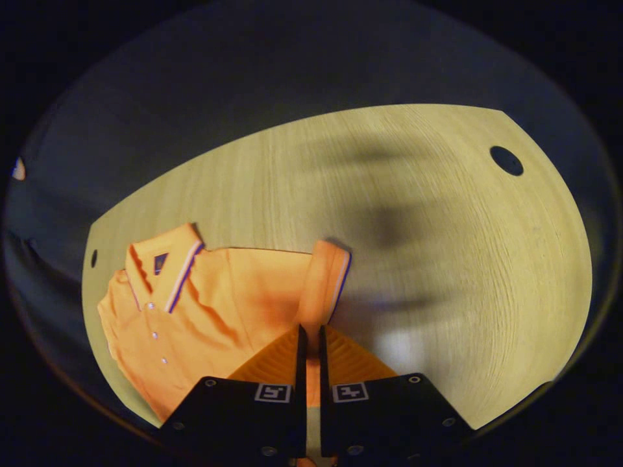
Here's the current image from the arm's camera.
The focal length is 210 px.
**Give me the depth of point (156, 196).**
28.0 centimetres.

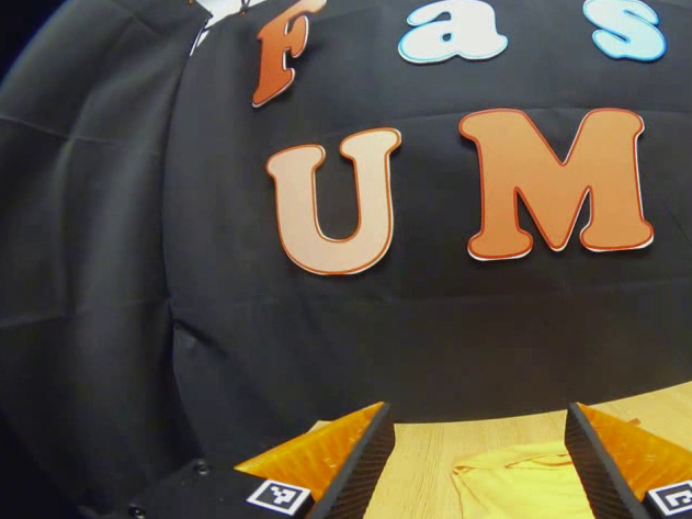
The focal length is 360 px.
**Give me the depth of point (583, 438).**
9.2 centimetres.

